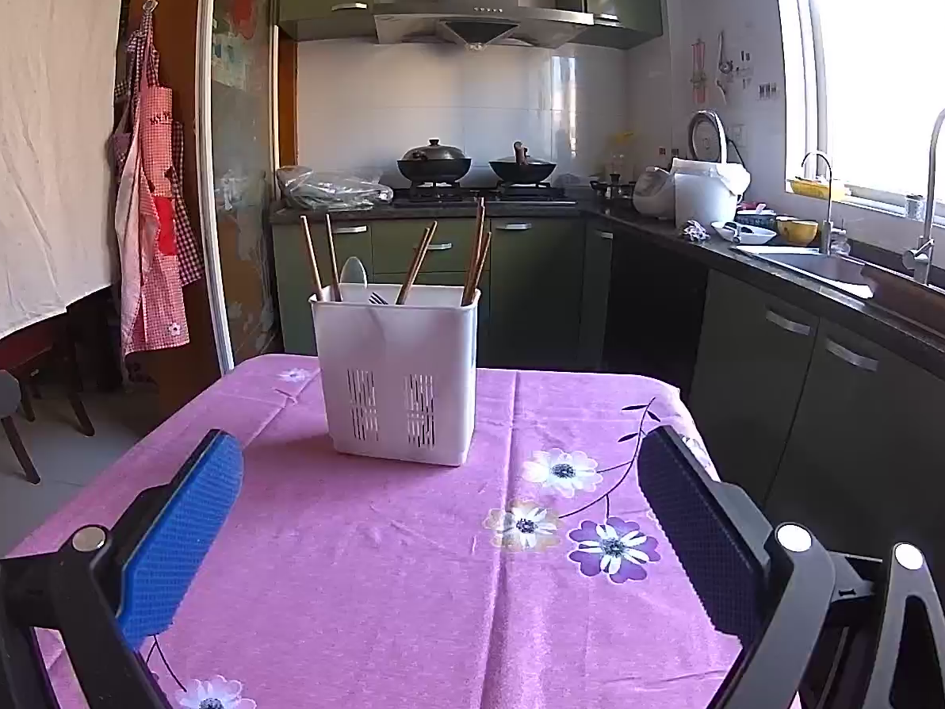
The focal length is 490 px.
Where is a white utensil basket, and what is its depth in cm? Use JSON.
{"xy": [396, 366], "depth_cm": 41.2}
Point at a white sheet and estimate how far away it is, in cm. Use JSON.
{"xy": [17, 248], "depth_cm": 78.4}
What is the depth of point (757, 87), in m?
1.39
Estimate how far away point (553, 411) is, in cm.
52.6
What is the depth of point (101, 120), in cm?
110.1
